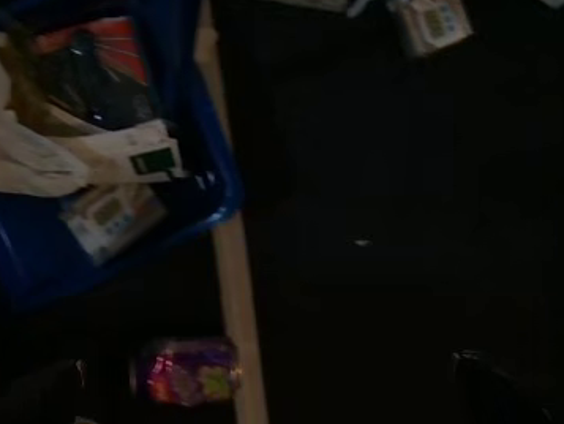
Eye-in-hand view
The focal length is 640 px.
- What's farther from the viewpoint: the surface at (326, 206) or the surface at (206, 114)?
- The surface at (326, 206)
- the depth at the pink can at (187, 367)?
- 0.521 m
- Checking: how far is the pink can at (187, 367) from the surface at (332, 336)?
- 0.142 m
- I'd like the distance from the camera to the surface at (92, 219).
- 0.529 m
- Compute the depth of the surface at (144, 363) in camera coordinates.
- 0.530 m
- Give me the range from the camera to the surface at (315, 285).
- 0.587 m
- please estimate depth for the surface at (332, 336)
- 0.588 m
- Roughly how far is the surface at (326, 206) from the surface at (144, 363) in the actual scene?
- 0.214 m
